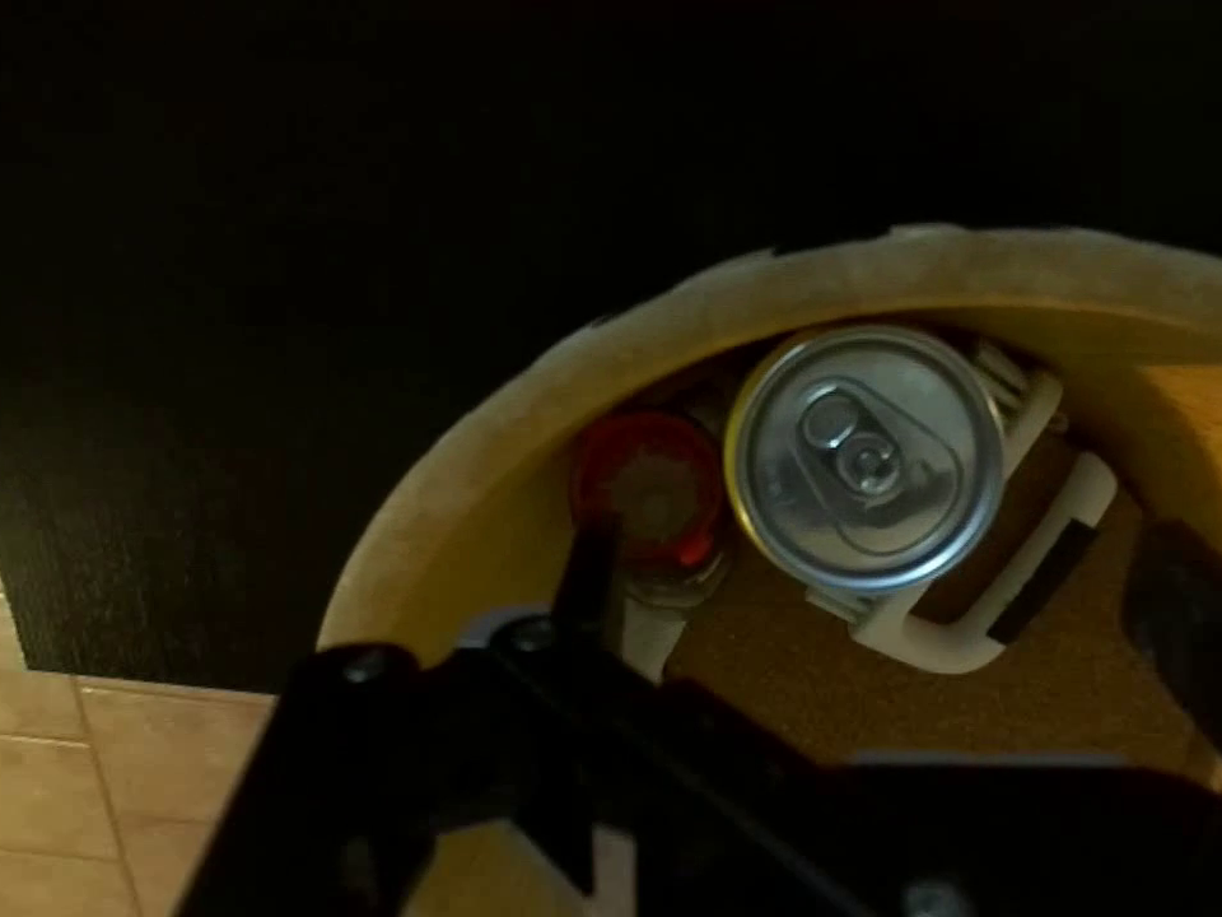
For a 4 in opening, is the can at 861,443 narrow enough? True or false?
Answer:
true
i need the depth for the can at 861,443
Measure in inches.
Answer:
7.3
